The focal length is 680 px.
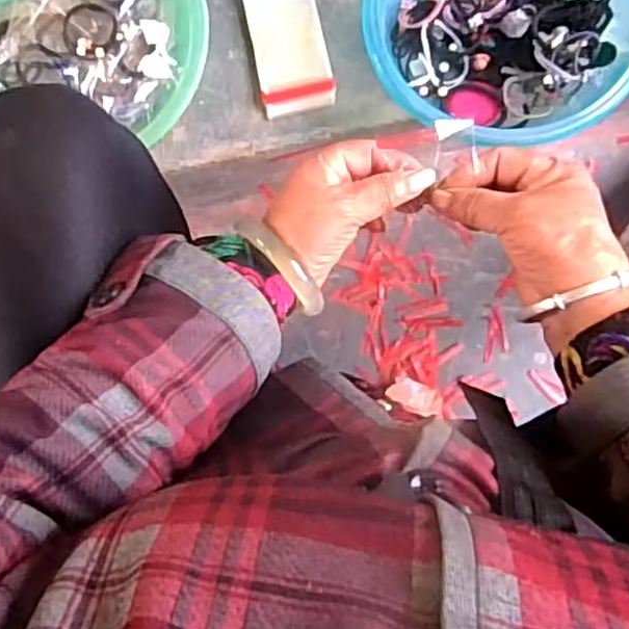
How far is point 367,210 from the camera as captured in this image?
1.319ft

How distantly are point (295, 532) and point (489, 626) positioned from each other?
0.215 feet

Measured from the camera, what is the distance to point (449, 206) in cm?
42.0

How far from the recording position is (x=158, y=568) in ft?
0.722

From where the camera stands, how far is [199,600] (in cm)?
21.2

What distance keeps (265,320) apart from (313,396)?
0.199 feet

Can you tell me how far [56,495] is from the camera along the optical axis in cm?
30.0

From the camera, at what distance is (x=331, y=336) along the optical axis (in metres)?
0.814

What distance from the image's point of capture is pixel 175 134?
24.79 inches

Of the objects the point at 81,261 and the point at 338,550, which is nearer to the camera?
the point at 338,550

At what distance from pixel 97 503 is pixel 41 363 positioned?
0.280 ft

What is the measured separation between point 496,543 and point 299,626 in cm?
7.2

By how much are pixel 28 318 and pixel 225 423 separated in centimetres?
13.1

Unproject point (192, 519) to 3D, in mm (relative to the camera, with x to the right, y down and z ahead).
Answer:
(-45, 73, 243)

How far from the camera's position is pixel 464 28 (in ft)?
1.996

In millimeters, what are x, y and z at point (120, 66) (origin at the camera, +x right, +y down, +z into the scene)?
(-171, -217, 563)

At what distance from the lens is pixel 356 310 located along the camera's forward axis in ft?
2.667

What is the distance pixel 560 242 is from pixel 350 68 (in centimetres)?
33.0

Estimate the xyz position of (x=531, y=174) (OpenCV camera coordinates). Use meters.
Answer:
(0.121, -0.082, 0.411)
